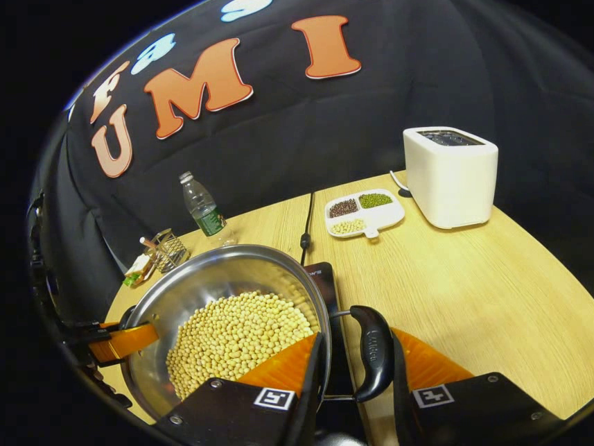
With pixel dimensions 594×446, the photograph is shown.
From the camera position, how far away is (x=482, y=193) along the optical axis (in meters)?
0.236

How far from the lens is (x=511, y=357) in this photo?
0.101 metres

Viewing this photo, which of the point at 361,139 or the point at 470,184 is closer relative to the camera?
the point at 470,184

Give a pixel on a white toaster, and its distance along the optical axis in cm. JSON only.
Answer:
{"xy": [451, 176], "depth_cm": 24.1}

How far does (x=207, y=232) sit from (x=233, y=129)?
37.4 cm

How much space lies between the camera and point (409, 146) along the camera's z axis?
1.144 ft

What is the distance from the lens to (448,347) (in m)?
0.158

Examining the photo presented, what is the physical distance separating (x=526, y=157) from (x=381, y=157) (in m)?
0.500

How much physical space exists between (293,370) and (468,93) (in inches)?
33.57

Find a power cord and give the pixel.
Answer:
[306, 225]

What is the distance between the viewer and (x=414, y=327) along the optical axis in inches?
7.90

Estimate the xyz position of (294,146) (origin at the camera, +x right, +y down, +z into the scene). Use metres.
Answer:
(-0.017, -0.272, 0.663)

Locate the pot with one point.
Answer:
(211, 280)

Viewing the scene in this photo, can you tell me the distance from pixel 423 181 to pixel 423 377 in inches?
13.09

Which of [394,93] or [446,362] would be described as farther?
[394,93]

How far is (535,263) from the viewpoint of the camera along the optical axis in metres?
0.166

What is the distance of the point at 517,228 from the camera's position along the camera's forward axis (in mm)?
230

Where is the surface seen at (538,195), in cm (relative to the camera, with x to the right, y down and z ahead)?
(72.3, -12.3, 36.9)

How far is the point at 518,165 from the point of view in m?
0.416

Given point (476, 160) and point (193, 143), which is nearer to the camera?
point (476, 160)
